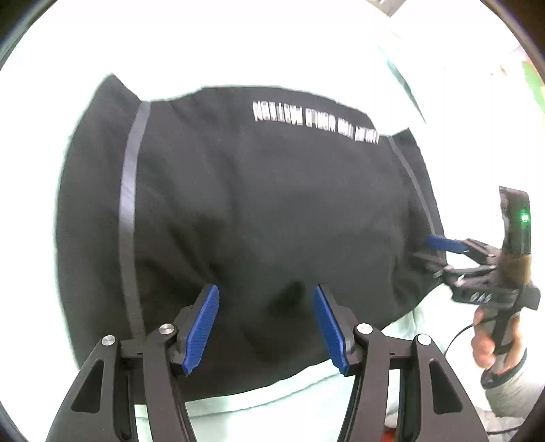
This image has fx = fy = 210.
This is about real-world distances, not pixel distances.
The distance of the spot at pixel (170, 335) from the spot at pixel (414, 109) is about 90.1cm.
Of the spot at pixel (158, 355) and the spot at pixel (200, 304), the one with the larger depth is the spot at pixel (200, 304).
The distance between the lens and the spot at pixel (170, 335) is 6.8cm.
